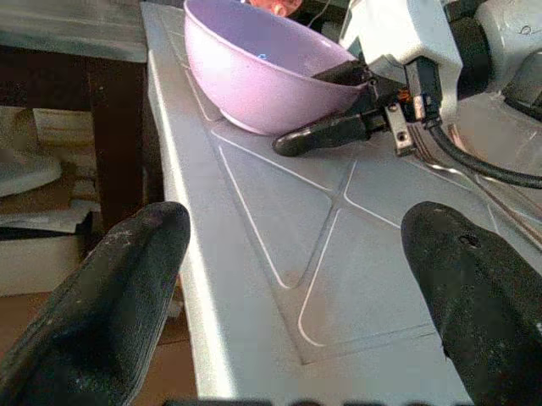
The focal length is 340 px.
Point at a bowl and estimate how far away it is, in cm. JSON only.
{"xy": [255, 59], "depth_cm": 18.9}
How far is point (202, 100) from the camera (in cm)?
28.7
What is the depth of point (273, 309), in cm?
13.9
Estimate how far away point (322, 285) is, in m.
0.16
